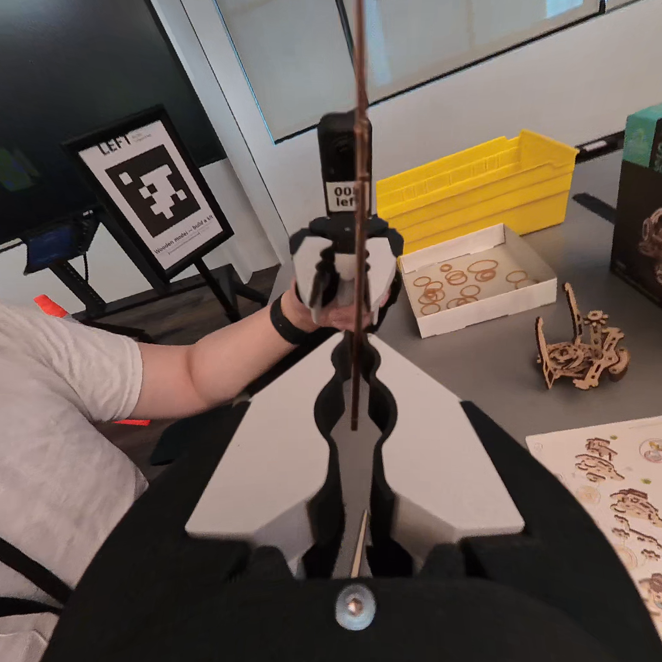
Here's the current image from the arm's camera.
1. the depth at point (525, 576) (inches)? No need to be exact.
Approx. 2 in
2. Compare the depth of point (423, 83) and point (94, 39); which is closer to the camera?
Point (94, 39)
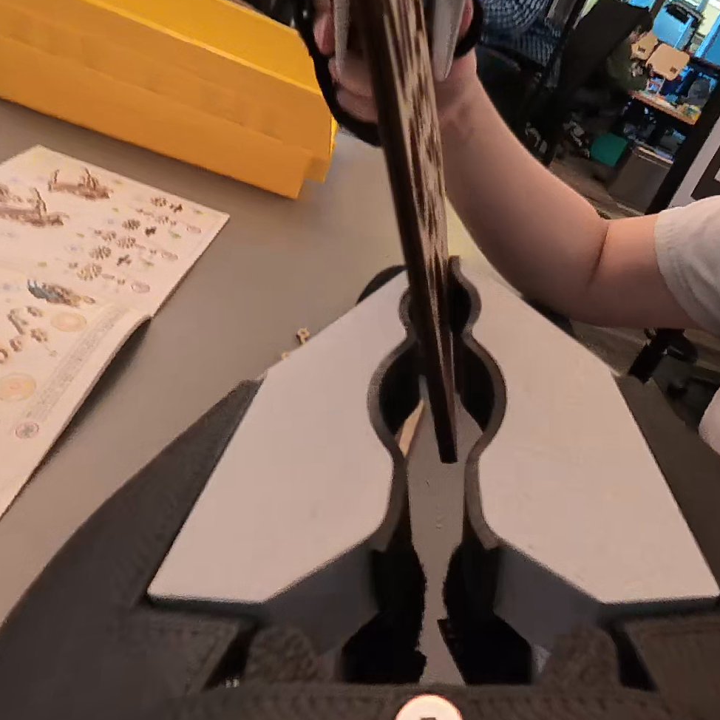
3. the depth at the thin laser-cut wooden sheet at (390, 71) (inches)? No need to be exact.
Approx. 3 in
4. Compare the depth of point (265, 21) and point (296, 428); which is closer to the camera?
Point (296, 428)
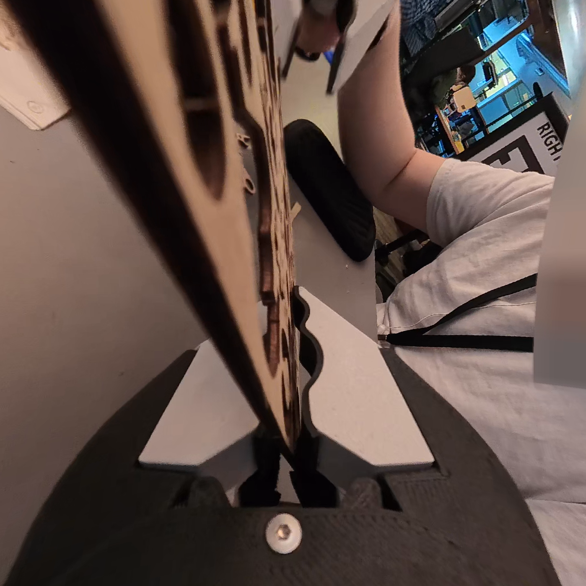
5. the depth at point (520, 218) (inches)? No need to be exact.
Approx. 15 in
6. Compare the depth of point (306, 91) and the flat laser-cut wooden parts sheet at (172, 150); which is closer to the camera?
The flat laser-cut wooden parts sheet at (172, 150)
